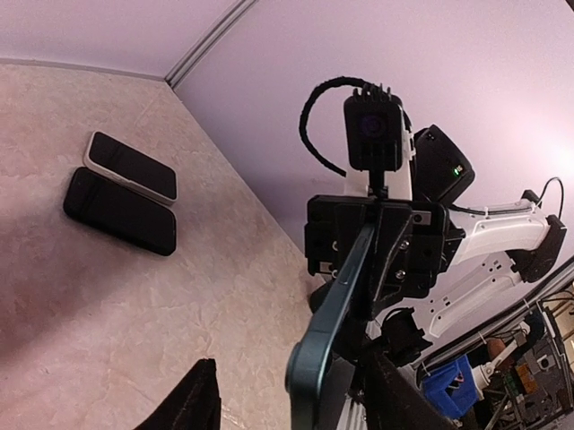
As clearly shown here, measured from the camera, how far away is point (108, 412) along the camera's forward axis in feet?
0.650

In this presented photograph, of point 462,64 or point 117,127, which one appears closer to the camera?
point 117,127

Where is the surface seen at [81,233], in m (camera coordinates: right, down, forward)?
(-0.220, 0.019, 0.288)

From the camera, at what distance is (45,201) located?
10.58 inches

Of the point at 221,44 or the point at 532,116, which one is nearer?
the point at 532,116

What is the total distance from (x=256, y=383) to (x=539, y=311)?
0.707 m

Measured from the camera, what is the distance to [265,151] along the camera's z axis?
2.423 ft

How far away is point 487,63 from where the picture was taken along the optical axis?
1.774 ft

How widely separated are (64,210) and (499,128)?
78.2 centimetres

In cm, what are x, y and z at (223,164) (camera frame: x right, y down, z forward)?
(-13.6, -10.9, 65.7)

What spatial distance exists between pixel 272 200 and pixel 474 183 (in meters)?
0.475

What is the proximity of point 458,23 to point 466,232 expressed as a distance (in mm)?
519

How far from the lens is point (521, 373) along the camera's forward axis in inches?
105.33

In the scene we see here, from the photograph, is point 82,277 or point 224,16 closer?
point 82,277

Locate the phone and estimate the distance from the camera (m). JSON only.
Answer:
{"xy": [331, 314], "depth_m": 0.091}

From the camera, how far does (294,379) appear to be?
0.072m

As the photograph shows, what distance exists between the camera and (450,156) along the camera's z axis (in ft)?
0.849

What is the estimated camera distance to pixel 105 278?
0.930 ft
